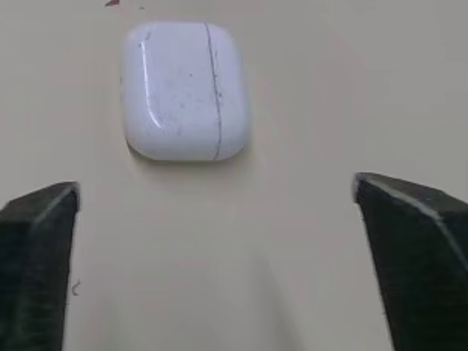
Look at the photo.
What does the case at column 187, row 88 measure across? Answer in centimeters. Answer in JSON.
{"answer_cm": 4.5}
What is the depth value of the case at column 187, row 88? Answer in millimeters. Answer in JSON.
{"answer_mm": 209}
